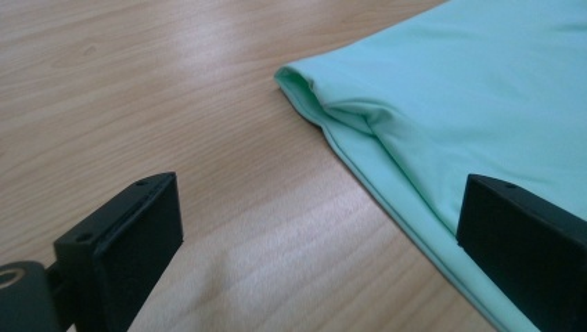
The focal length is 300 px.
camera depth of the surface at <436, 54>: 20.0 centimeters
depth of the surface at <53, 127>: 16.2 centimeters
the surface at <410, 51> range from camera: 20.1 centimeters
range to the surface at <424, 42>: 20.7 centimeters
